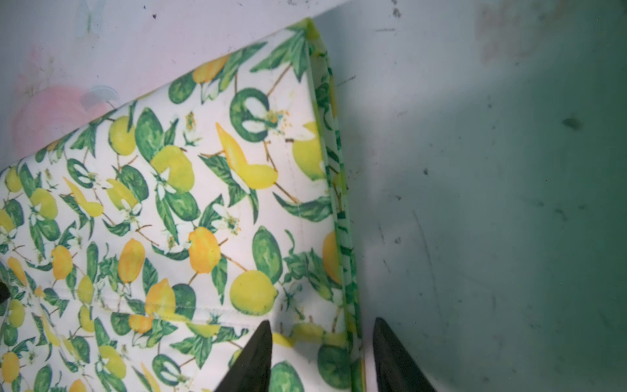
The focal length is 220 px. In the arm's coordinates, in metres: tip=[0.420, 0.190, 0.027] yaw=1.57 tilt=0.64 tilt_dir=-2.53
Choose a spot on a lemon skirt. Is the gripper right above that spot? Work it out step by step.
Lemon skirt: pixel (175, 221)
Going straight down, the gripper lands at: (315, 329)
Gap right in the picture: about -0.073 m
Gap up in the picture: about 0.042 m
Picture right, in the arm's axes = (cos(yaw), sin(yaw)) = (cos(1.57), sin(1.57)) = (0.001, 1.000)
Picture up, in the arm's axes = (-sin(yaw), cos(yaw)) = (-1.000, 0.001)
Move = gap right * picture right + gap up * picture up = -0.073 * (0.001, 1.000) + 0.042 * (-1.000, 0.001) = (-0.042, -0.073) m
Target = tip + move = (0.420, 0.190) + (-0.042, -0.073) = (0.378, 0.117) m
Length of the move = sqrt((-0.042)^2 + (-0.073)^2) = 0.084 m
Lined up (within 0.02 m)? 0.084 >= 0.02, so no
